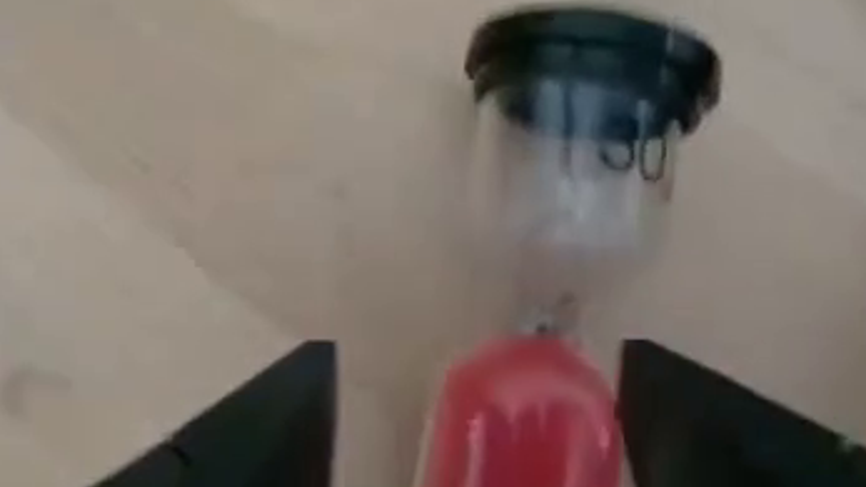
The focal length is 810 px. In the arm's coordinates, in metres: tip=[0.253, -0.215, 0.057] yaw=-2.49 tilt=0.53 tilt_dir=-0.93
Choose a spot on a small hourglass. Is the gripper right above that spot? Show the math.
Small hourglass: pixel (557, 380)
Where the gripper would land: (458, 372)
Gap right in the image ≈ 0.017 m
Gap up in the image ≈ -0.001 m
Image right, in the arm's axes = (cos(yaw), sin(yaw)) = (cos(-2.49), sin(-2.49)) = (-0.795, -0.606)
Image up, in the arm's axes = (-sin(yaw), cos(yaw)) = (0.606, -0.795)
Move = gap right * image right + gap up * image up = 0.017 * (-0.795, -0.606) + (-0.001) * (0.606, -0.795) = (-0.014, -0.010) m
Goal = tip + move = (0.253, -0.215) + (-0.014, -0.010) = (0.239, -0.225) m
Distance to move = sqrt((-0.014)^2 + (-0.010)^2) = 0.017 m
Lined up (within 0.02 m)? 0.017 < 0.02, so yes
